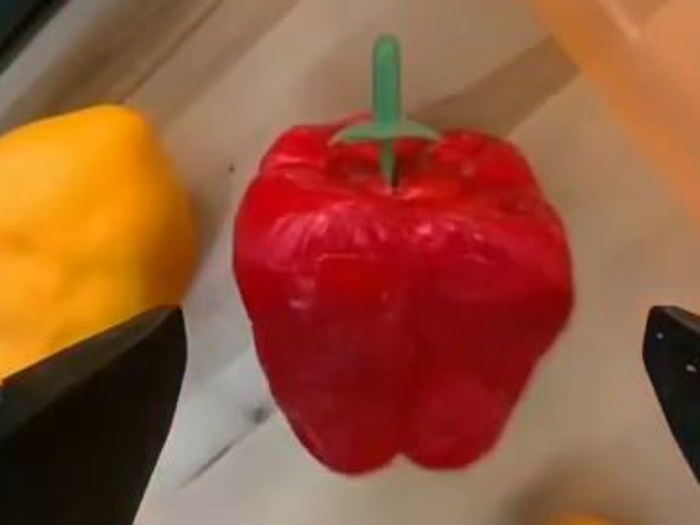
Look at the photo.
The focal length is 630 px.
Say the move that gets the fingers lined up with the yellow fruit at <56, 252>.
left by 2.5 inches / up by 0.6 inches
